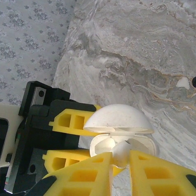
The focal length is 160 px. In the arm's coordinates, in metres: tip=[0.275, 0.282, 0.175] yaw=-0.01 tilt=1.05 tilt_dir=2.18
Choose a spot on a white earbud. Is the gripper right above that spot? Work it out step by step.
White earbud: at (123, 152)
Spot straight below the gripper: (121, 158)
Gap right in the image ≈ 0.004 m
Gap up in the image ≈ 0.004 m
Image right, in the arm's axes = (cos(yaw), sin(yaw)) = (cos(-0.01), sin(-0.01)) = (1.000, -0.010)
Image up, in the arm's axes = (-sin(yaw), cos(yaw)) = (0.010, 1.000)
Move = gap right × image right + gap up × image up = 0.004 × (1.000, -0.010) + 0.004 × (0.010, 1.000) = (0.004, 0.004) m
New position = tip + move = (0.275, 0.282) + (0.004, 0.004) = (0.279, 0.286) m
Distance to move = √(0.004² + 0.004²) = 0.006 m
Lined up (within 0.02 m)? 0.006 < 0.02, so yes
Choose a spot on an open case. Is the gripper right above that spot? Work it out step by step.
Open case: at (118, 118)
Spot straight below the gripper: (121, 158)
Gap right in the image ≈ 0.003 m
Gap up in the image ≈ 0.023 m
Image right, in the arm's axes = (cos(yaw), sin(yaw)) = (cos(-0.01), sin(-0.01)) = (1.000, -0.010)
Image up, in the arm's axes = (-sin(yaw), cos(yaw)) = (0.010, 1.000)
Move = gap right × image right + gap up × image up = 0.003 × (1.000, -0.010) + 0.023 × (0.010, 1.000) = (0.003, 0.023) m
New position = tip + move = (0.275, 0.282) + (0.003, 0.023) = (0.278, 0.305) m
Distance to move = √(0.003² + 0.023²) = 0.023 m
Lined up (within 0.02 m)? 0.023 ≥ 0.02, so no
